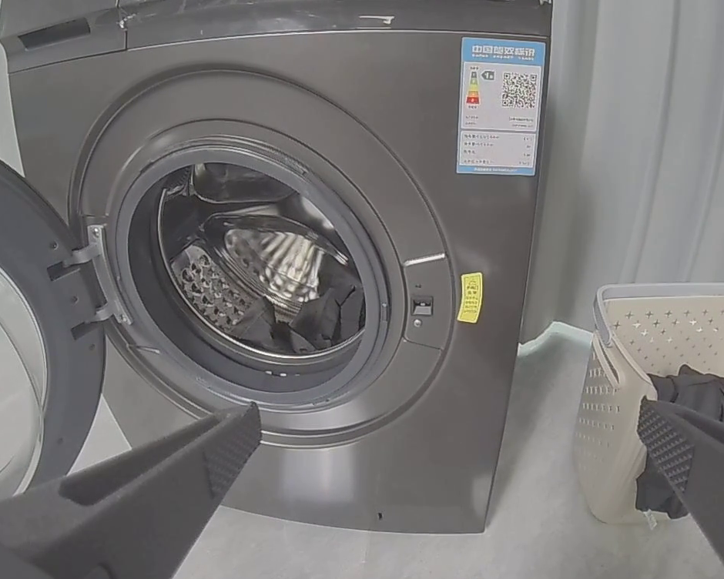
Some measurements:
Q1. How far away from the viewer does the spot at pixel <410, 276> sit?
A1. 382mm.

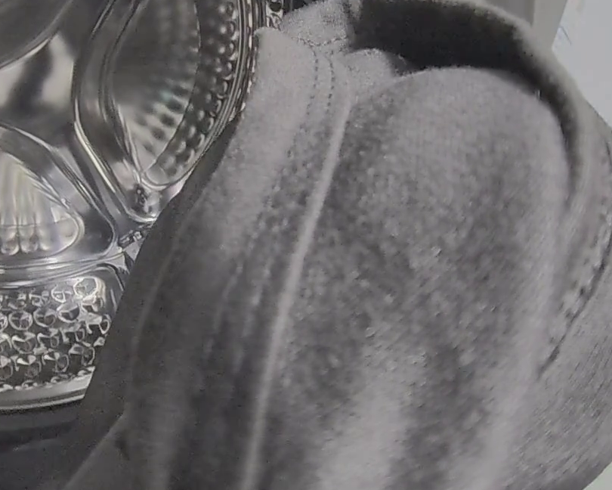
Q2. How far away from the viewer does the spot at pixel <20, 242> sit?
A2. 367mm.

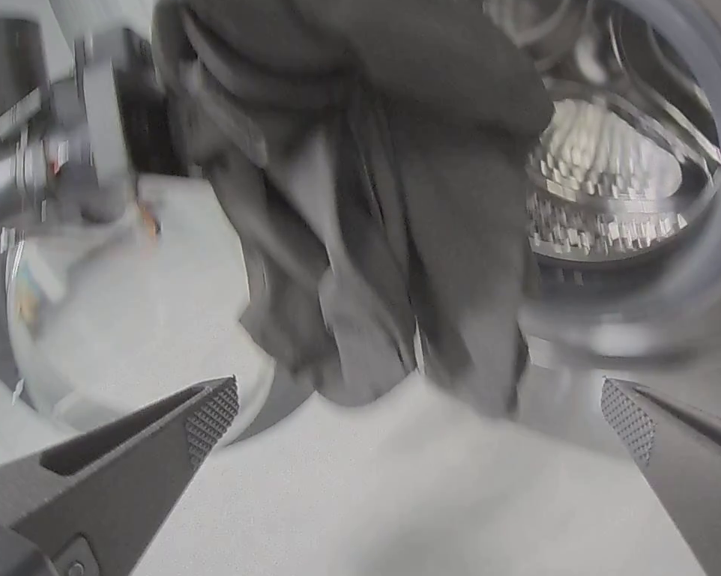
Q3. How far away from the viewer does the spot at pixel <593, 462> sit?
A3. 491mm.

